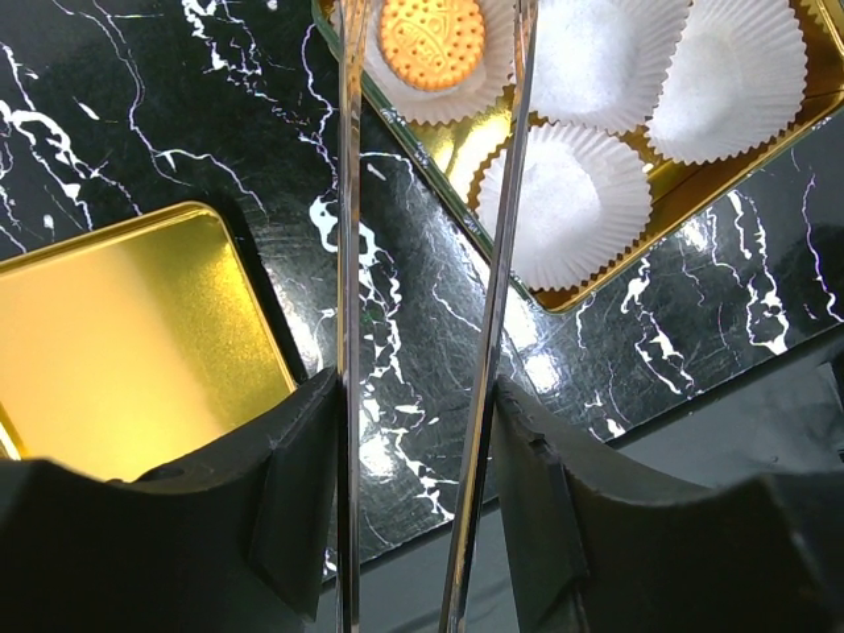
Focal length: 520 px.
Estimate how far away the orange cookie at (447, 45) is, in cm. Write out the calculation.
True size ≈ 4.6 cm
Edge pixels: (381, 45), (483, 45)
Size in pixels = 483 - 381 = 102 px
Distance = focal length × true size / size in pixels = 520 × 4.6 / 102 = 23.5 cm
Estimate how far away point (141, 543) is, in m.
0.049
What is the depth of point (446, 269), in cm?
27.5
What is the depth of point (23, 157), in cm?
24.9
